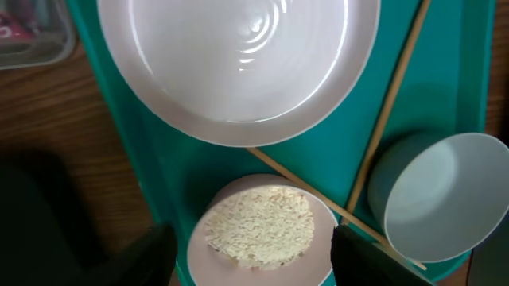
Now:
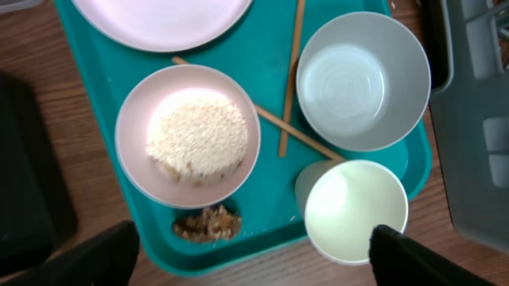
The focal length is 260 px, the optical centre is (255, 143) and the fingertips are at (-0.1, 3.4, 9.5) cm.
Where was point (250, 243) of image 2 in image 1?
out of view
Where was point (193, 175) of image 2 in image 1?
[253, 261]
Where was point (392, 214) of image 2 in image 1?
out of view
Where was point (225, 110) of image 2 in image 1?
[293, 202]
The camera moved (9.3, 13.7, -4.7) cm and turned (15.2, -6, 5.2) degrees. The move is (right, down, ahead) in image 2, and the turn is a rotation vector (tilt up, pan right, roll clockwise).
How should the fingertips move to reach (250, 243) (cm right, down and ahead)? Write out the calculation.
Match in image 1: out of view, so can't triangulate
Depth ≈ 26.3 cm
Right of the camera = (x - centre x) · depth / focal length = (250 - 255) · 26.3 / 260 = -0.5 cm
Down from the camera = (y - centre y) · depth / focal length = (243 - 143) · 26.3 / 260 = 10.1 cm
From the fingertips = (right, down, depth) - fingertips = (-0.5, 10.1, 26.3) - (-0.1, 3.4, 9.5) = (-0.4, 6.7, 16.8) cm
Is that point where the fingertips would close? no
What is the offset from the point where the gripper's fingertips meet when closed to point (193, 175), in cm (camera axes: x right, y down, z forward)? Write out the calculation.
Match in image 1: (253, 261)
Lens distortion: small
With the camera's turn undone = (253, 261) rotated by (-15.2, 6, -5.2) degrees = (299, 358)
Shift in y = 358 - 175 = 183 px
Pixels from centre = 358 - 143 = 215 px
Depth = (focal length · move down - pixels from centre · move ahead) / shift = (260 · 13.7 - 215 · (-4.7)) / 183 = (3562 - (-1010.5)) / 183 = 4572.5 / 183 = 25.0 cm
Right of the camera = (x - centre x) · depth / focal length = (193 - 255) · 25.0 / 260 = -6.0 cm
Down from the camera = (y - centre y) · depth / focal length = (175 - 143) · 25.0 / 260 = 3.1 cm
From the fingertips = (right, down, depth) - fingertips = (-6.0, 3.1, 25.0) - (-0.1, 3.4, 9.5) = (-5.9, -0.3, 15.5) cm
Is that point where the fingertips would close? no
